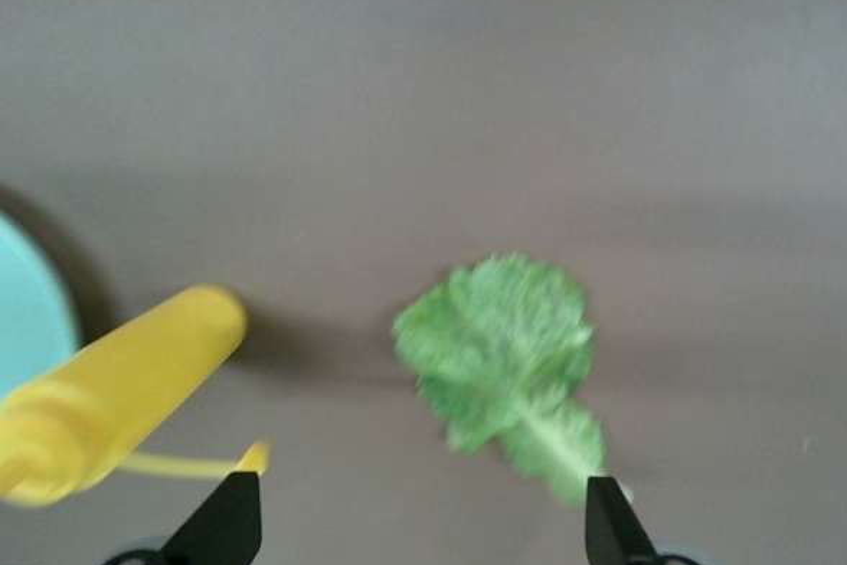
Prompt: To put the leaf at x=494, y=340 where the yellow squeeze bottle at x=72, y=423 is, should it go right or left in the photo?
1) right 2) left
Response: 2) left

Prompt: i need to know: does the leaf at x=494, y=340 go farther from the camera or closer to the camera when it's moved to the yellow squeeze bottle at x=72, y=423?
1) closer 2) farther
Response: 1) closer

